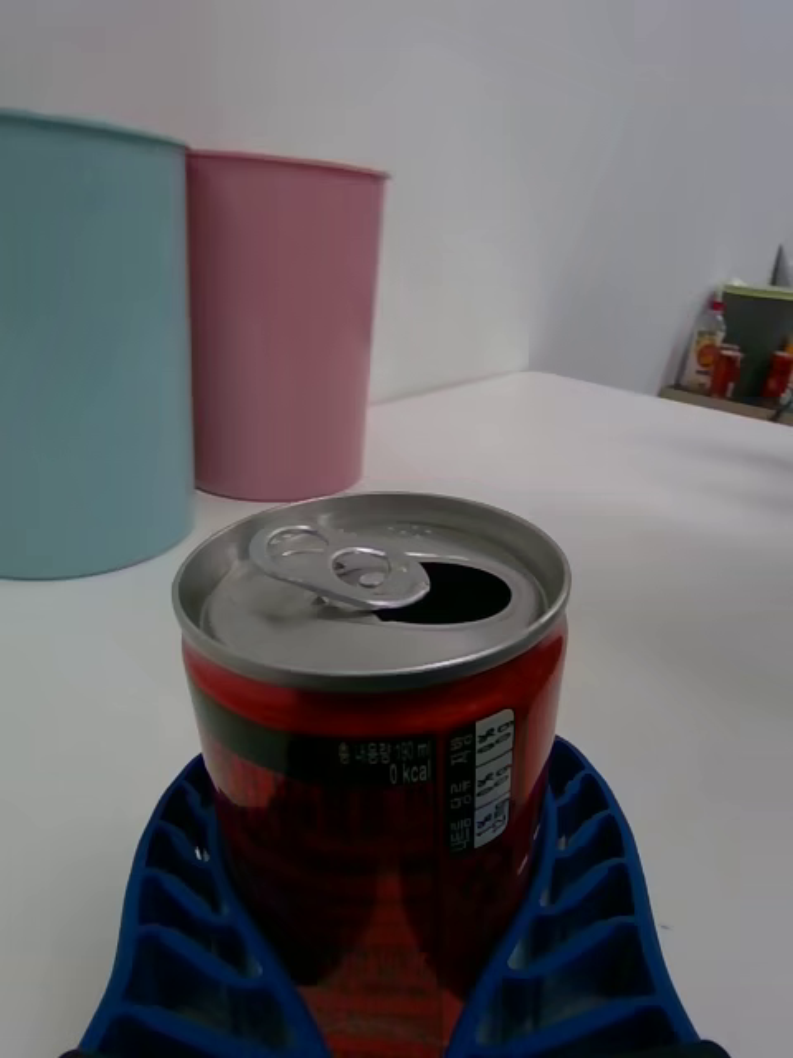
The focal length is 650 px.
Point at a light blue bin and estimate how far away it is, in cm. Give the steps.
Position in the image: (98, 447)
Opposite edges: (96, 124), (96, 572)
Apparent span = 572 − 124 = 448 px
True span ≈ 22.1 cm
Depth = focal length × true span ÷ apparent span = 650 × 22.1 ÷ 448 = 32.1 cm
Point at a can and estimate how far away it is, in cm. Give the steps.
Position in the image: (727, 361)
Opposite edges: (720, 397), (731, 345)
Apparent span = √((731 − 720)² + (397 − 345)²) = 53 px
True span ≈ 12.2 cm
Depth = focal length × true span ÷ apparent span = 650 × 12.2 ÷ 53 = 149.6 cm
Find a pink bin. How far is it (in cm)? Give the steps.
Position in the image: (281, 281)
Opposite edges: (259, 500), (288, 159)
Apparent span = √((288 − 259)² + (500 − 159)²) = 342 px
True span ≈ 22.1 cm
Depth = focal length × true span ÷ apparent span = 650 × 22.1 ÷ 342 = 42.0 cm
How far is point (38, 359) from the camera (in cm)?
30.9
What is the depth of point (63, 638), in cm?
31.3
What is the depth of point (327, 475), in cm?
49.0
